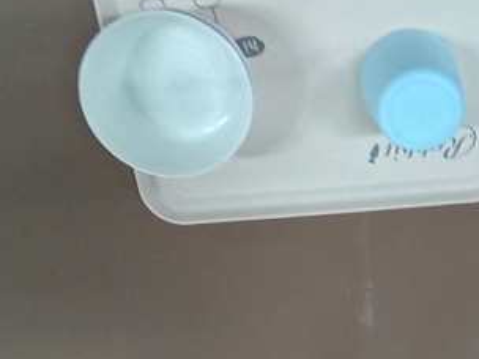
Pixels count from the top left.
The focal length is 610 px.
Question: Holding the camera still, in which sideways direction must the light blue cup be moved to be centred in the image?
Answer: Left.

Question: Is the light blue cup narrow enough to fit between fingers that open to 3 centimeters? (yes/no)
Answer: No.

